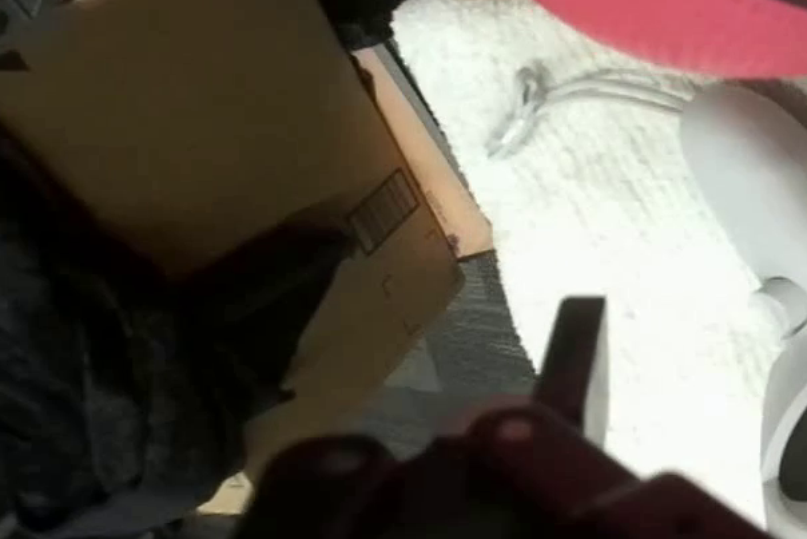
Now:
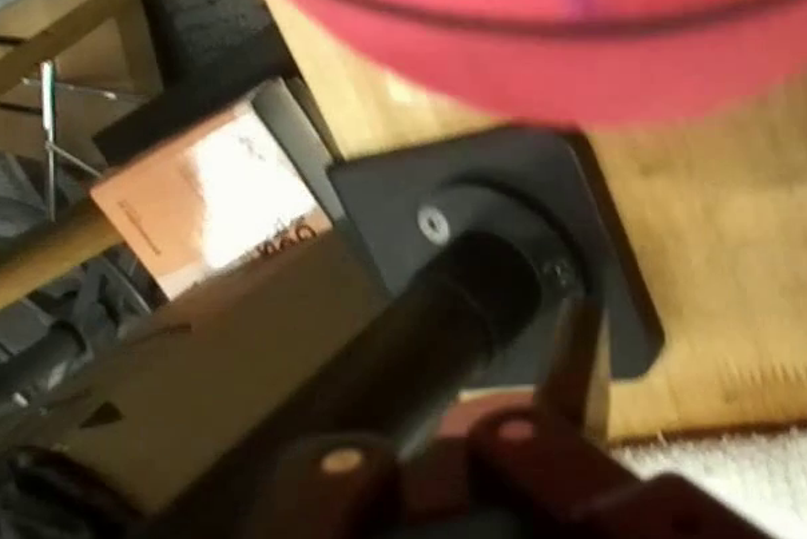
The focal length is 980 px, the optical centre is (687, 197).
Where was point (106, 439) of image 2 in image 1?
[7, 85]
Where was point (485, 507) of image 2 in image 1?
on the gripper
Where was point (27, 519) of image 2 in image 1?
out of view
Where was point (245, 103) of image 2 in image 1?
out of view
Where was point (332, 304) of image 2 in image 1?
[260, 4]
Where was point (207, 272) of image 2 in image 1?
out of view
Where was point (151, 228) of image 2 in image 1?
out of view
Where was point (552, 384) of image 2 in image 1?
on the gripper
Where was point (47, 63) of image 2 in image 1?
out of view
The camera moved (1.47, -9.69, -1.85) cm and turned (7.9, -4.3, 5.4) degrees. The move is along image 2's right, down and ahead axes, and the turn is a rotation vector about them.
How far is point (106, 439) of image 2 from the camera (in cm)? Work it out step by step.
In image 1: (7, 85)
Lens distortion: small
With the camera's turn undone = (7, 85) rotated by (-7.9, 4.3, -5.4) degrees = (111, 280)
Shift in y = 280 - 439 = -159 px
Pixels from centre = 280 - 197 = 83 px
Depth = (focal length · move down - pixels from centre · move ahead) / shift = (980 · (-9.69) - 83 · (-1.85)) / (-159) = (-9496.2 - (-153.55)) / (-159) = -9342.65 / (-159) = 58.8 cm
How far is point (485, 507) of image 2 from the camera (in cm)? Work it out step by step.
In image 1: it moves with the camera, so can't triangulate
Depth ≈ 11.1 cm
